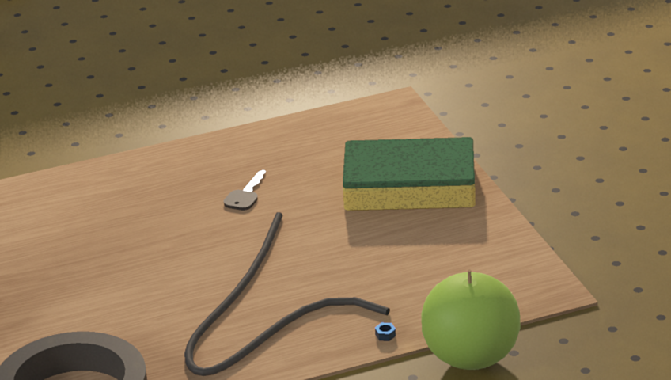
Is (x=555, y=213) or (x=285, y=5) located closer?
(x=555, y=213)

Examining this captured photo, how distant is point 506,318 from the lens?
1.391 meters

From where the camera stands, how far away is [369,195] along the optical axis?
5.234 ft

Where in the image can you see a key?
[244,195]

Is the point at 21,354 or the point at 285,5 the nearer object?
the point at 21,354

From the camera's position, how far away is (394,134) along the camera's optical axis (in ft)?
5.585

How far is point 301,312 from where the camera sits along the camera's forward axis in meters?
1.483

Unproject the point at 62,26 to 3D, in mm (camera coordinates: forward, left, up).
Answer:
(1914, 253, 151)

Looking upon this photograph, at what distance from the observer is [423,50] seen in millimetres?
1834

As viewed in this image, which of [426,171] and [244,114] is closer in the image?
[426,171]

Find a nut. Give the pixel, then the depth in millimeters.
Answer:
(385, 332), 1453 millimeters

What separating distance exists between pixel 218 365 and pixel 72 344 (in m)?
0.103

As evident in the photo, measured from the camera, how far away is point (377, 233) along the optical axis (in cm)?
157.6

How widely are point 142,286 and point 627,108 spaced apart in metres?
0.454

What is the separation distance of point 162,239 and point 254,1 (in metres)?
0.416

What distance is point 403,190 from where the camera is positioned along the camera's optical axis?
159.1 cm

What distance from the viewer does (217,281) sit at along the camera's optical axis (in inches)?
60.30

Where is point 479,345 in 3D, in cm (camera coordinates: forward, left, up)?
(138.6, -9.7, -10.4)

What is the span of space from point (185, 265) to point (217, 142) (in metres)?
0.183
